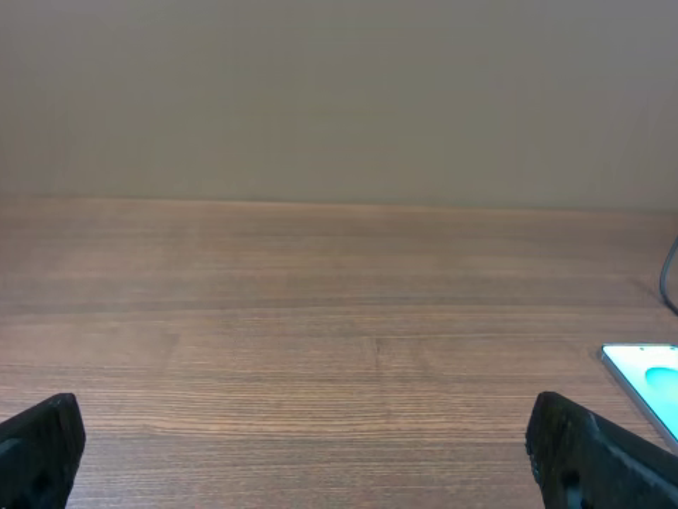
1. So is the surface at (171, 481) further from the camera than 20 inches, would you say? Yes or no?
No
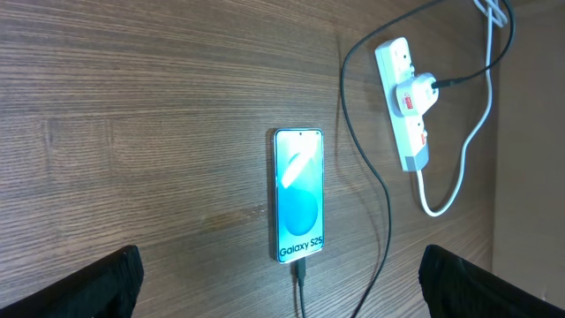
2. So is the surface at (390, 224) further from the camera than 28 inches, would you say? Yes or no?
No
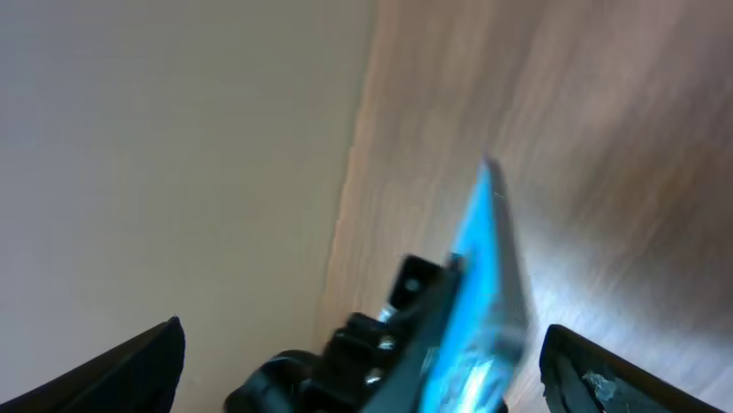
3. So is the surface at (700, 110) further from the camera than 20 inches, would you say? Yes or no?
No
